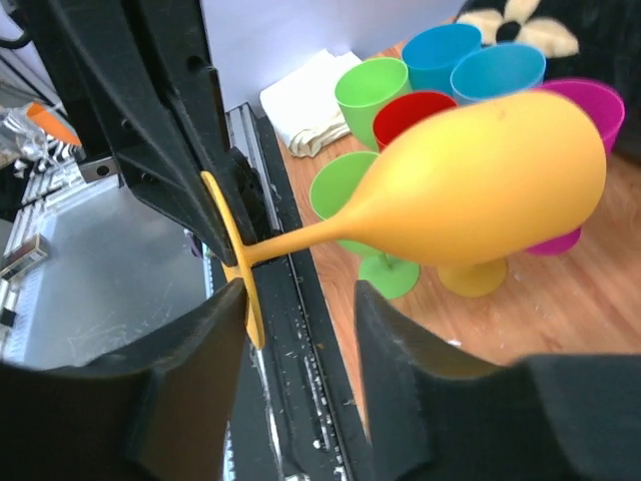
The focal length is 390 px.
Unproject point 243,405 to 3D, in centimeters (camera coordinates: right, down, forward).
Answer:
(-8.5, 19.2, 44.6)

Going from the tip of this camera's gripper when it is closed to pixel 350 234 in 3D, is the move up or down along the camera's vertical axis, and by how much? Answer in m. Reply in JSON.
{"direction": "up", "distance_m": 0.021}

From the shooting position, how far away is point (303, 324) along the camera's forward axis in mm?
482

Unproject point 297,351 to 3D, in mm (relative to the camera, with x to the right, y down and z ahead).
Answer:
(-23, 135, 464)

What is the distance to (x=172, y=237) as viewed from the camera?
649mm

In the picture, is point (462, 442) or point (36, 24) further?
point (36, 24)

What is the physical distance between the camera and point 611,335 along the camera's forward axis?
362mm

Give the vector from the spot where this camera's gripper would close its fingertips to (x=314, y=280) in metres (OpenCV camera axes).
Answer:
(0.003, 0.036, 0.367)

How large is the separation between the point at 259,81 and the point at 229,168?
67.6 cm

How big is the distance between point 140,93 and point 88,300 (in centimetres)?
59.8

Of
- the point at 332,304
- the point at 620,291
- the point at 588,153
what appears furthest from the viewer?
the point at 332,304

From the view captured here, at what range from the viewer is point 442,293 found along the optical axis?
17.38 inches

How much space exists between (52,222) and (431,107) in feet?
2.598

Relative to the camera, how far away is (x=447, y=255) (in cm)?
17.5

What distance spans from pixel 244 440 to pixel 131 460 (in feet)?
1.349

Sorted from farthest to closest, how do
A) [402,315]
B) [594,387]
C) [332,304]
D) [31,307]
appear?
[31,307] → [332,304] → [402,315] → [594,387]

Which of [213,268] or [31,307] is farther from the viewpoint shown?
[31,307]

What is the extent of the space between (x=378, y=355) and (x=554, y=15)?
1.542 ft

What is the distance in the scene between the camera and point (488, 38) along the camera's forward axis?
0.467 metres

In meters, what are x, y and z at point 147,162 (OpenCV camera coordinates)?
(-0.079, -0.035, 0.181)

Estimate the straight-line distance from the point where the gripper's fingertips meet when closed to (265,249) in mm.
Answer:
25

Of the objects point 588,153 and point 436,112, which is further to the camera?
point 436,112

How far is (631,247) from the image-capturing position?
15.69 inches

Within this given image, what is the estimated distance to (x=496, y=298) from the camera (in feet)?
1.370

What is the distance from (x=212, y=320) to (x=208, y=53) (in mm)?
120

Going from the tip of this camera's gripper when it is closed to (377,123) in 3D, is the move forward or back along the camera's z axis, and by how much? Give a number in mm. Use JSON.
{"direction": "forward", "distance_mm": 241}

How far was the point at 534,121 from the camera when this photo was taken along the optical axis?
0.166 m
